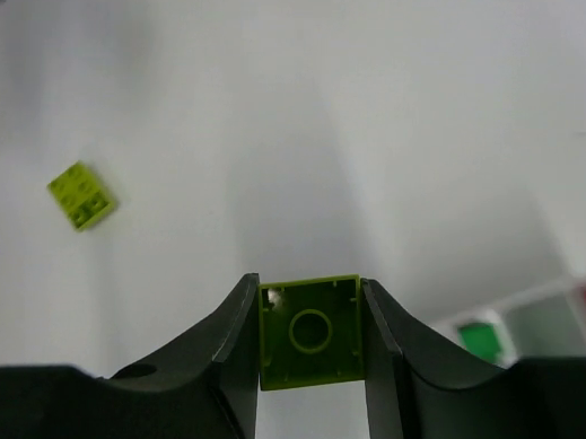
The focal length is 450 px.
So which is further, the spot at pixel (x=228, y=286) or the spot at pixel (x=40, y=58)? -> the spot at pixel (x=40, y=58)
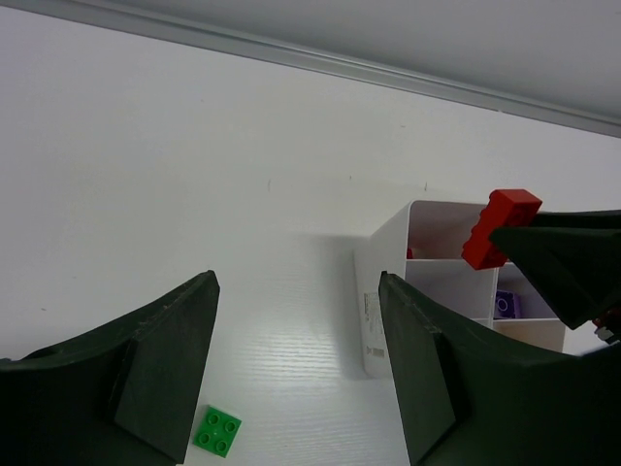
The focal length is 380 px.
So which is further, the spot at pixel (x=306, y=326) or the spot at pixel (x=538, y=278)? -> the spot at pixel (x=306, y=326)
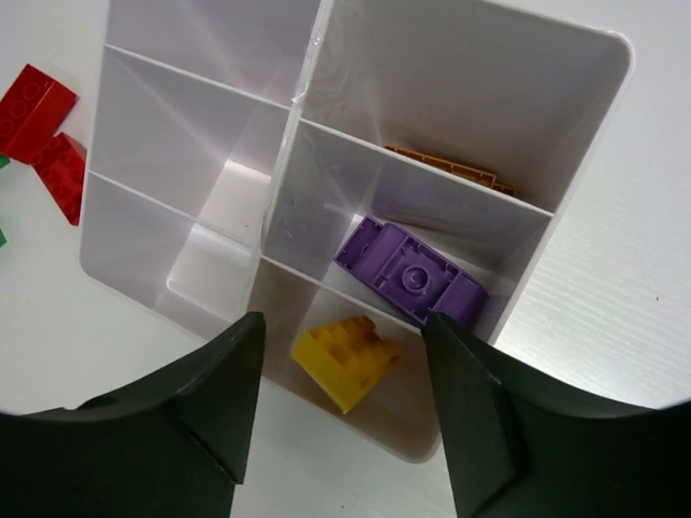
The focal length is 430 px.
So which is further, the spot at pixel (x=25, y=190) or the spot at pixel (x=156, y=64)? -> the spot at pixel (x=25, y=190)
